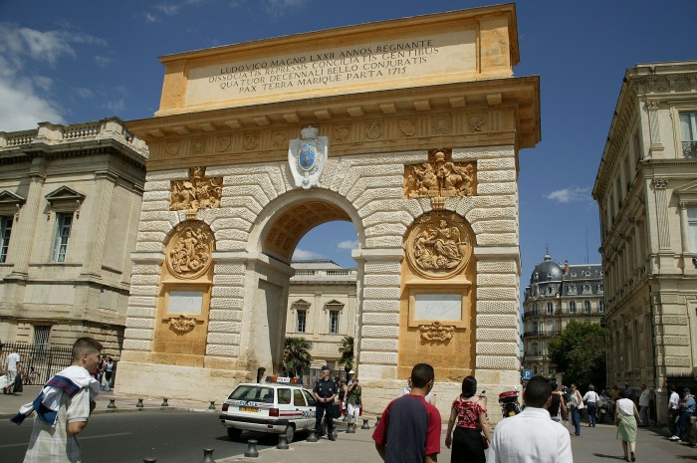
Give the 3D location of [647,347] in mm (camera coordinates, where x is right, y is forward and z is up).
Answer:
(13262, 25625, -5120)

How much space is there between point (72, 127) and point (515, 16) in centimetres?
2533

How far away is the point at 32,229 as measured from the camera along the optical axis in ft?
104

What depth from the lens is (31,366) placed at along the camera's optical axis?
2652 centimetres

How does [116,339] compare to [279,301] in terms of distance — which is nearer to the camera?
[279,301]

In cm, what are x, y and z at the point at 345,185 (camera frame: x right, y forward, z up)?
(-12, 1947, 154)

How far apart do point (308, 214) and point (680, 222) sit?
15789 millimetres

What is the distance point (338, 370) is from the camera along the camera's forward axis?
47375 mm

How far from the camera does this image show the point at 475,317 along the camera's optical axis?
17.2m

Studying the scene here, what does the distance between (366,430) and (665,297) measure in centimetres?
1528

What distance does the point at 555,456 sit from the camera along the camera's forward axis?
391 cm

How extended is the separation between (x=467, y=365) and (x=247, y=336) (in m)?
7.43

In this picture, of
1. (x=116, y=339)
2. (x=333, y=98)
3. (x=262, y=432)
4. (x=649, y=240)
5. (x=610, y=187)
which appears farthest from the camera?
(x=610, y=187)

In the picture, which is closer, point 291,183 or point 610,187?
point 291,183

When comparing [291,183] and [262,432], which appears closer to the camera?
[262,432]

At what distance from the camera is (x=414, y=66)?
19.8 m

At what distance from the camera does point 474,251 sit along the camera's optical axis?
17.5 meters

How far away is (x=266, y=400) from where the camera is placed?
13164 millimetres

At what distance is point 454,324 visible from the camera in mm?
17359

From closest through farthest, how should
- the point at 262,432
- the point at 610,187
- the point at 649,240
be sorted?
1. the point at 262,432
2. the point at 649,240
3. the point at 610,187

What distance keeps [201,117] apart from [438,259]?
10.0m

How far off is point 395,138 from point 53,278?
69.5 ft

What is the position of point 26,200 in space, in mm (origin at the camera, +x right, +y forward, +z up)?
(-17951, 32219, 1720)
